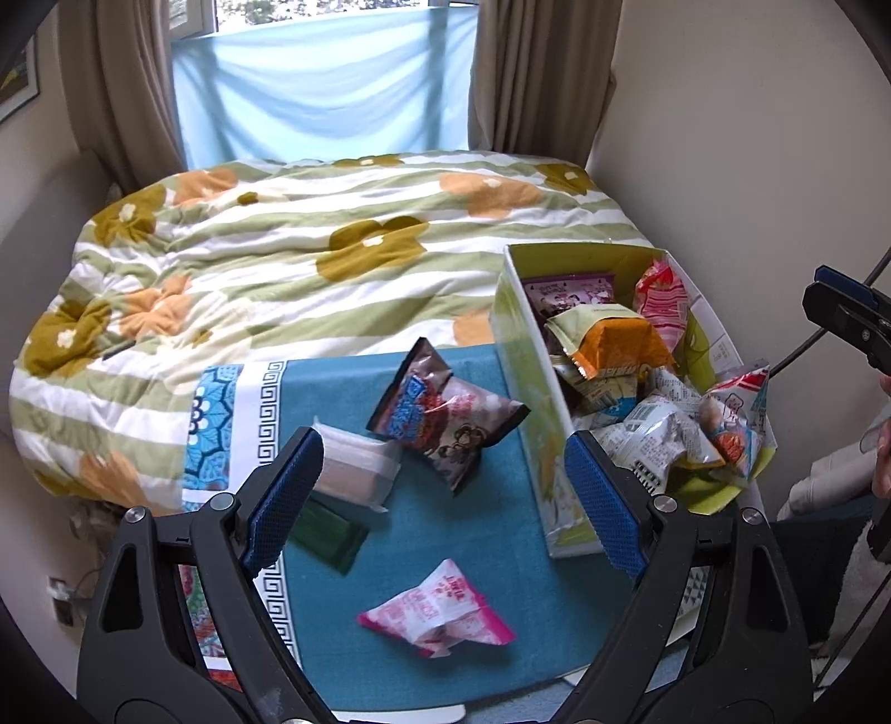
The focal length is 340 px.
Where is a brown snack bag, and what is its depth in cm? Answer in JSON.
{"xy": [446, 415], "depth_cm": 28.1}
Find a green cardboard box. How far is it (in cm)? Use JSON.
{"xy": [521, 357], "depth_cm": 30.6}
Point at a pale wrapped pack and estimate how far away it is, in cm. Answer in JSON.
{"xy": [357, 468], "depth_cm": 28.6}
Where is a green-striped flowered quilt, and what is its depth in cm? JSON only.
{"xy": [290, 262], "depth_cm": 72.0}
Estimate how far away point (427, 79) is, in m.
1.024
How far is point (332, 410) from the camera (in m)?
0.349
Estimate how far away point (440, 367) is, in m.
0.312
